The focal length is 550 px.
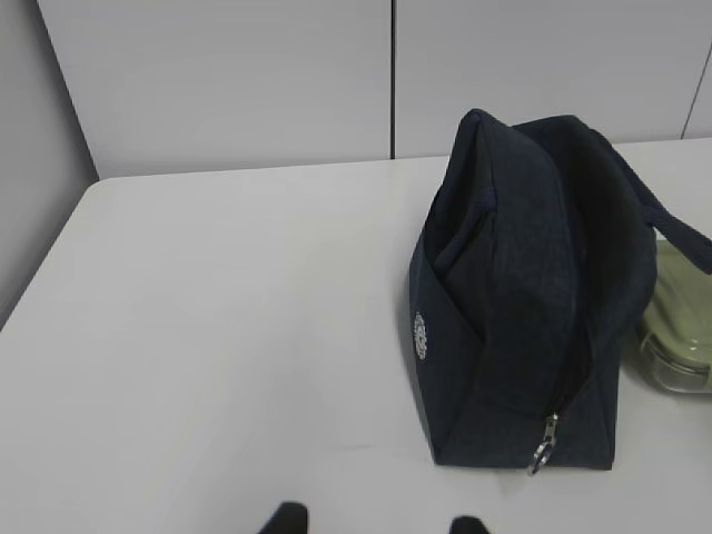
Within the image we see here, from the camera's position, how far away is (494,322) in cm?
31.2

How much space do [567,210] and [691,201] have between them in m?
0.357

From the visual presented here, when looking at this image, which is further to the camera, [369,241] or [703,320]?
[369,241]

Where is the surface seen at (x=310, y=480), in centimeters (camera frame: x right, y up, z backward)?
(-3.2, -16.1, -38.3)

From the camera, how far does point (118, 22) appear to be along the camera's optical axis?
60.6 cm

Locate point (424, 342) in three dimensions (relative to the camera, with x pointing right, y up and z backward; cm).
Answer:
(4.9, -6.7, -39.5)

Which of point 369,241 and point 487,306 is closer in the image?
point 487,306

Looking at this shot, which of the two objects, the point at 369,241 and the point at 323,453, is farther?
the point at 369,241

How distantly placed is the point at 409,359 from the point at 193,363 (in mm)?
184

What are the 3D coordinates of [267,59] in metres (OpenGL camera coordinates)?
(-0.103, 0.220, -0.637)

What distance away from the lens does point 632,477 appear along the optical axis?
37.2 centimetres

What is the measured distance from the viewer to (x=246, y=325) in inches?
19.55

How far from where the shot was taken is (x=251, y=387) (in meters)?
0.444

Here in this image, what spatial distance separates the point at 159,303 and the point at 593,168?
394 mm

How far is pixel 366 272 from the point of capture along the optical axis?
54.1 centimetres

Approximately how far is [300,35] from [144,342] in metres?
0.372

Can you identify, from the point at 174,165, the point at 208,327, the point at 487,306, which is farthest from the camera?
the point at 174,165

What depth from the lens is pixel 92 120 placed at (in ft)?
2.220

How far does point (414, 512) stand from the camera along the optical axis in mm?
362

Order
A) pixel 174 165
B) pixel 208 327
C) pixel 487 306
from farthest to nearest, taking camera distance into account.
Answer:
pixel 174 165, pixel 208 327, pixel 487 306

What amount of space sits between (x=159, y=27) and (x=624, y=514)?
62.5cm

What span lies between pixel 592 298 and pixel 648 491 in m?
0.155

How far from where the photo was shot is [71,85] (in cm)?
64.9
